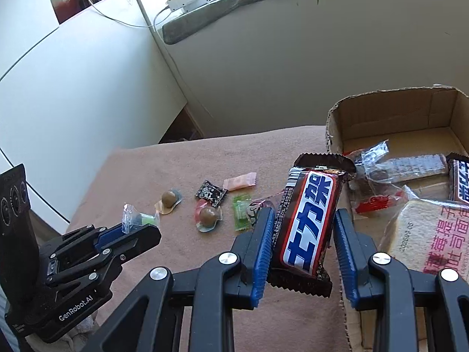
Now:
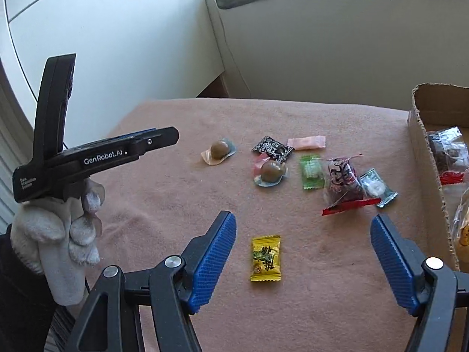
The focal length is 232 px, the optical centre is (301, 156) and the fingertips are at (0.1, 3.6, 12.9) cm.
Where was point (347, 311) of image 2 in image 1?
[274, 344]
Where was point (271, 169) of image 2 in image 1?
[206, 215]
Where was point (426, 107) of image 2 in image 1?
[356, 120]
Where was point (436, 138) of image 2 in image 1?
[359, 162]
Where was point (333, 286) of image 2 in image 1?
[262, 322]
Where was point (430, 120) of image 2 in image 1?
[364, 132]
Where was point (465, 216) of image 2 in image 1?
[388, 250]
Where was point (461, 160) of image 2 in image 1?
[388, 182]
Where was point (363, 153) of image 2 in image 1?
[291, 185]
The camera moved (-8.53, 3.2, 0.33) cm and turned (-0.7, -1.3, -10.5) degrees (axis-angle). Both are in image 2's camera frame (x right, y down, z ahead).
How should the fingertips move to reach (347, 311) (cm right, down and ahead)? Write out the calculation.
Same point in image 1: (274, 344)
Lens distortion: too large to triangulate
Estimated depth ≈ 15.1 cm
Right of the camera ≈ 3.6 cm
Down from the camera ≈ 12.4 cm
Offset = (right, down, depth) - fingertips = (3.6, 12.4, 15.1) - (0.1, 3.6, 12.9) = (3.5, 8.8, 2.2) cm
If I closed now, would that point be between the fingertips? no
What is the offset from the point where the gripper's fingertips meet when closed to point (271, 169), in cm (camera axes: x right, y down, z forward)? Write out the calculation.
Same point in image 1: (206, 215)
Lens distortion: too large to triangulate
Estimated depth ≈ 25.3 cm
Right of the camera = (x - centre x) × depth / focal length = (271 - 301) × 25.3 / 232 = -3.3 cm
Down from the camera = (y - centre y) × depth / focal length = (169 - 156) × 25.3 / 232 = 1.4 cm
Offset = (right, down, depth) - fingertips = (-3.3, 1.4, 25.3) - (0.1, 3.6, 12.9) = (-3.4, -2.2, 12.4) cm
If I closed now, would that point be between the fingertips? no
